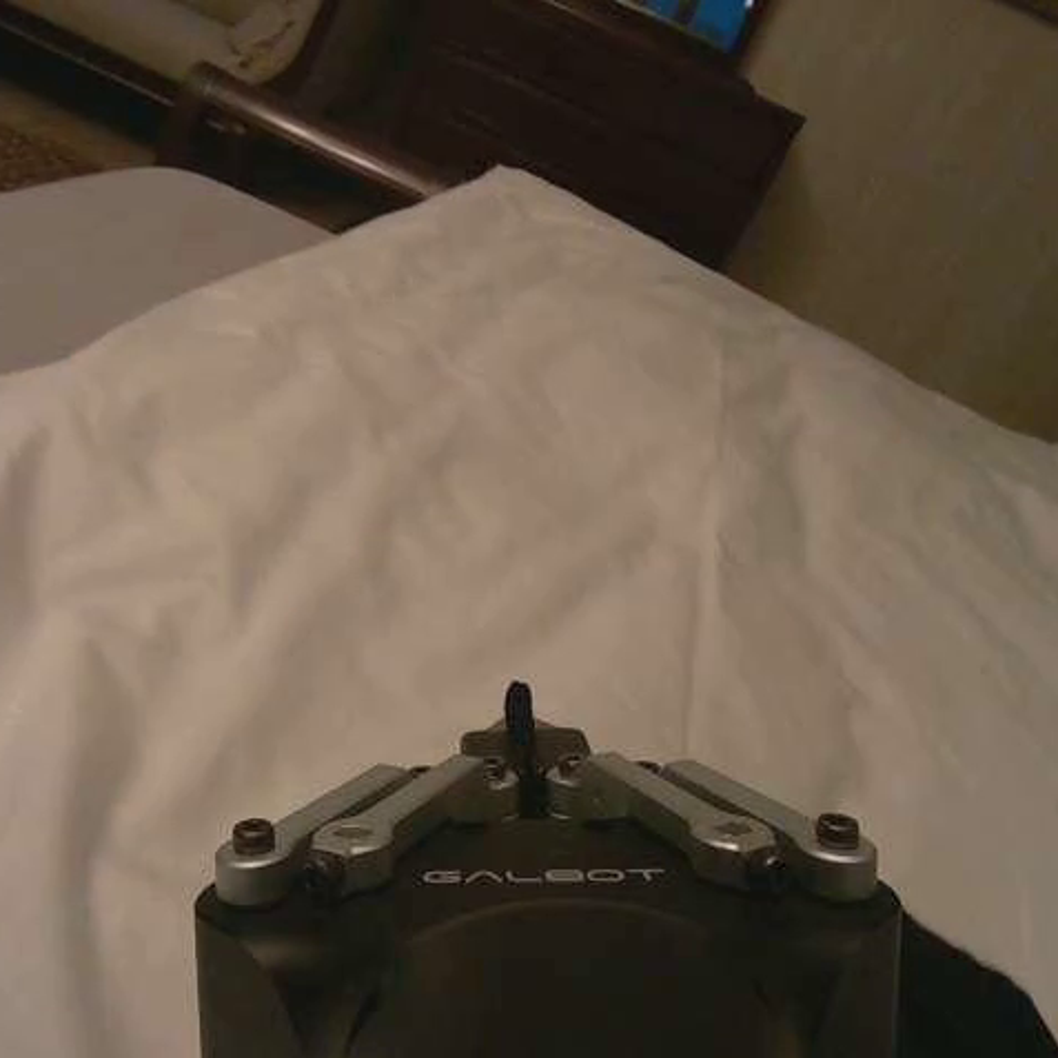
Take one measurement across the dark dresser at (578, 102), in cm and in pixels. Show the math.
Actual size ≈ 113.0 cm
Edges: (412, 40), (773, 175)
Size in pixels = sqrt((773 - 412)^2 + (175 - 40)^2) = 385 px
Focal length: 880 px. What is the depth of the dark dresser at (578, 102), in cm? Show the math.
Distance from the camera = focal length * actual size / size in pixels = 880 * 113.0 / 385 = 258.3 cm
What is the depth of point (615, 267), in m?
1.106
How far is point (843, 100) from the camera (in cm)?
278.9
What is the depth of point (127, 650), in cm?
30.3
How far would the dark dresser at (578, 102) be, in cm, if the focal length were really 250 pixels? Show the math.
Distance from the camera = focal length * actual size / size in pixels = 250 * 113.0 / 385 = 73.4 cm
